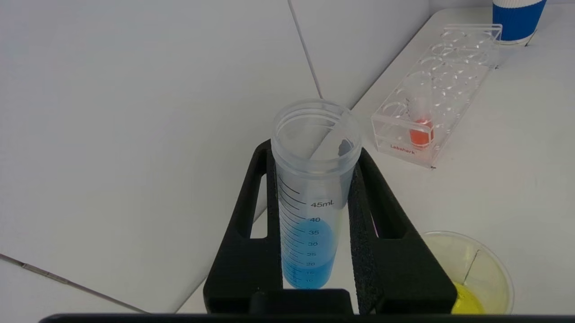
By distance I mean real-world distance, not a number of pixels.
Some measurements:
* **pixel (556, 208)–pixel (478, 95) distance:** 20.8 centimeters.
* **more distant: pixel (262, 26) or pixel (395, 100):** Pixel (395, 100).
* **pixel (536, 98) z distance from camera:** 42.1 centimeters.
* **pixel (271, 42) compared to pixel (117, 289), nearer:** Pixel (117, 289).
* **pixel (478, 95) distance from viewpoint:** 45.8 centimeters.
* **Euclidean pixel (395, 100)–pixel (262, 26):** 21.7 centimeters.
